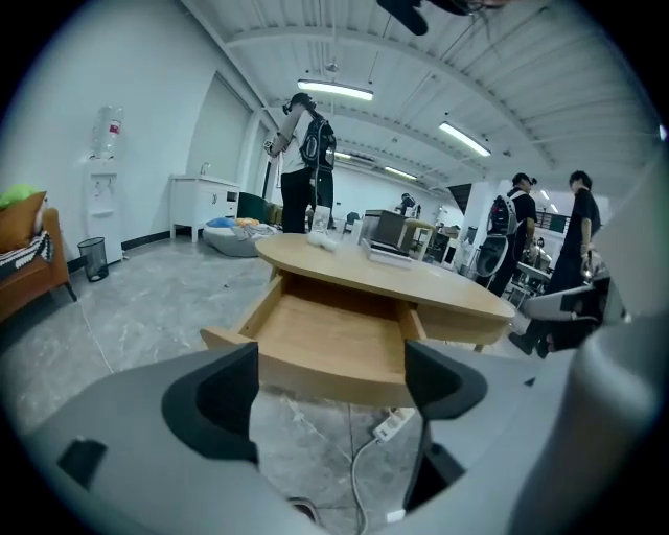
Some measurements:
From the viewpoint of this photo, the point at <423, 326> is 15.1 in away.
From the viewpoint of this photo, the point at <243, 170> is 112.0 in away.
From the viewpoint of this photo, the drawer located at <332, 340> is 12.2 in away.
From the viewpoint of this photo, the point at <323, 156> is 44.5 in away.
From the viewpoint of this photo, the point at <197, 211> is 56.5 in away.
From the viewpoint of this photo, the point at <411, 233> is 67.2 in away.
